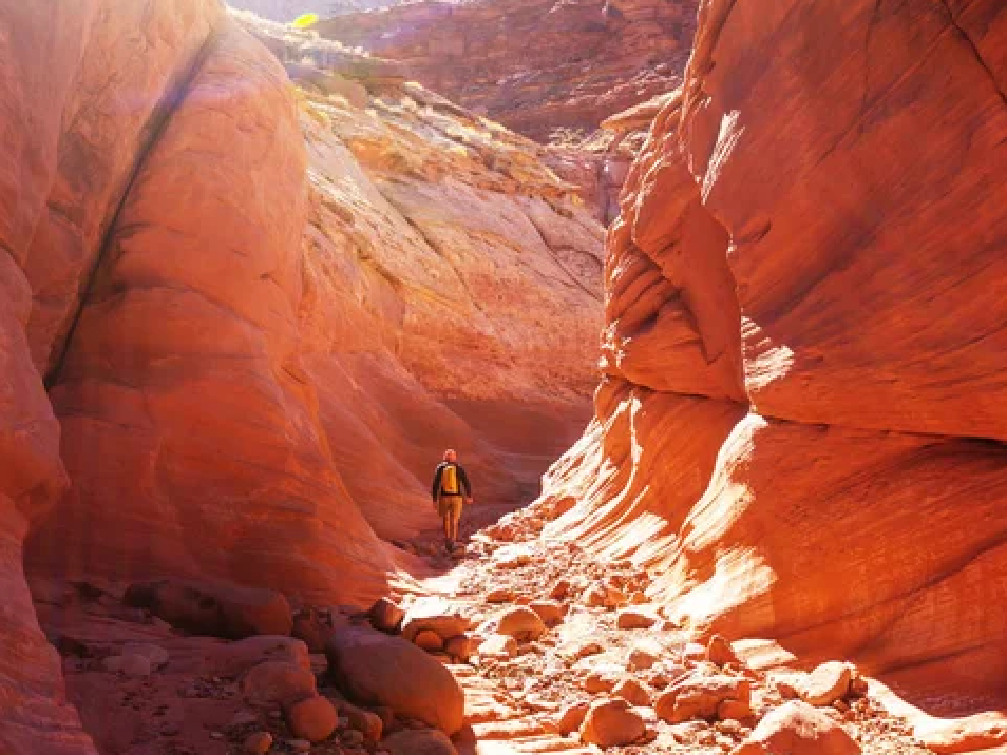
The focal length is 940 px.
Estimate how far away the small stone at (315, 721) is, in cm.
439.1
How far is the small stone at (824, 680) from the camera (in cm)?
519.1
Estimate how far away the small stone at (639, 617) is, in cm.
704.7
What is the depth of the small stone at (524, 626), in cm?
692.2
